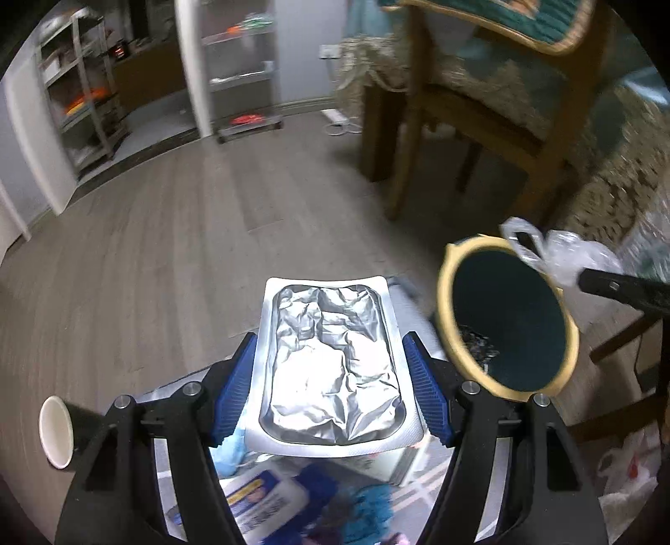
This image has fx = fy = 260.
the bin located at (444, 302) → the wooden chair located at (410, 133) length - 45 centimeters
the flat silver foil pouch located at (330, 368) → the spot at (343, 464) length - 18 centimeters
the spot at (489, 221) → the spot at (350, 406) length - 91 centimeters
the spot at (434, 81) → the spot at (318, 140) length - 73 centimeters
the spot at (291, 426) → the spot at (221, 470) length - 20 centimeters
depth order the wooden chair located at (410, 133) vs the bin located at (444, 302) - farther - the wooden chair
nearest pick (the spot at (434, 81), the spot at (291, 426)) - the spot at (291, 426)
